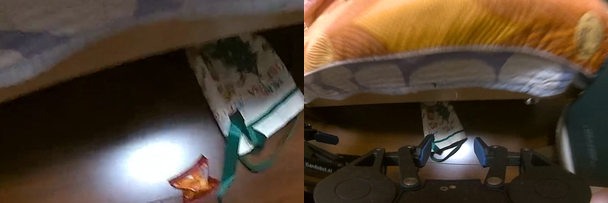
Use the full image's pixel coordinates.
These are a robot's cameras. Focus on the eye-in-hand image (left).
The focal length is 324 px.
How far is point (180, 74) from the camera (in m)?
0.453
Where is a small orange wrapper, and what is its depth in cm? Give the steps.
Position in the image: (195, 183)
Opposite edges: (187, 169), (204, 196)
Apparent span = √((204 − 187)² + (196 − 169)²) = 32 px
Actual span ≈ 4.3 cm
Depth = focal length × actual span ÷ apparent span = 324 × 4.3 ÷ 32 = 43.5 cm
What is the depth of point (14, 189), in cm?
42.5
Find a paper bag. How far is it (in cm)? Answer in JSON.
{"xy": [248, 85], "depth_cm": 43.5}
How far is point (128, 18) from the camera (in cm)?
18.7
